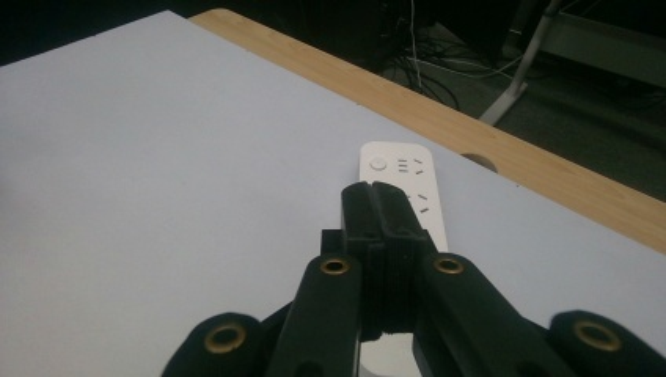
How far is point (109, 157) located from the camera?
0.343 meters

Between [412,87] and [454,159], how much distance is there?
4.703ft

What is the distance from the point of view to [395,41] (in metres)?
1.854

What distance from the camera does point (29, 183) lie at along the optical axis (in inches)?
12.47

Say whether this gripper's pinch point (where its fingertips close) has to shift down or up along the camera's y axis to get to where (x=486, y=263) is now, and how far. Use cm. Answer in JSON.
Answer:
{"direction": "down", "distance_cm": 5.3}

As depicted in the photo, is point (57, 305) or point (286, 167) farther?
point (286, 167)

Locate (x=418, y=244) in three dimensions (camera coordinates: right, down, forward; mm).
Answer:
(20, 12, 77)

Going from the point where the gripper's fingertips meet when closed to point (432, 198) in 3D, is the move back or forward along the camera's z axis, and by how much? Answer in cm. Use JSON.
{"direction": "forward", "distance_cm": 17.0}

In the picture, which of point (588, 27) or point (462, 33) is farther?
point (462, 33)

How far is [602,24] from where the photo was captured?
1295 mm

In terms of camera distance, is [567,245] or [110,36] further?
[110,36]

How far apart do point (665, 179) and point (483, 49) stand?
2.930 ft

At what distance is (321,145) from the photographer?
14.40 inches

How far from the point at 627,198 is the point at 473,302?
411 millimetres

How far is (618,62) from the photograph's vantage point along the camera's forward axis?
1329 mm

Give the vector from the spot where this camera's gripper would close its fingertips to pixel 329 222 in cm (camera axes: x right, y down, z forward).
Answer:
(-1.1, 2.1, 18.9)

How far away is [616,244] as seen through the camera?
0.297 meters

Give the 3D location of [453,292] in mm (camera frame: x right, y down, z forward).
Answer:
(23, 19, 63)

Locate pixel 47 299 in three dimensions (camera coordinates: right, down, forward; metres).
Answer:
(-0.207, 0.080, 0.247)

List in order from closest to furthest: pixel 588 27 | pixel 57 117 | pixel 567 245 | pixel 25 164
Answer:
pixel 567 245 → pixel 25 164 → pixel 57 117 → pixel 588 27

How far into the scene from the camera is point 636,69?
1.310 m

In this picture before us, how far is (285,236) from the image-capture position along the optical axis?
0.291 meters

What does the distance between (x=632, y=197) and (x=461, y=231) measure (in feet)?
0.694

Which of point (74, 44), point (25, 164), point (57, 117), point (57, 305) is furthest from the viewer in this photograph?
point (74, 44)

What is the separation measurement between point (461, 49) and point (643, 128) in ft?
3.135

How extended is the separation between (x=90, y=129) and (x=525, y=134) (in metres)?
1.568

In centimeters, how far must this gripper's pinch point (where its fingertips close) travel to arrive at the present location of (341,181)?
22.2
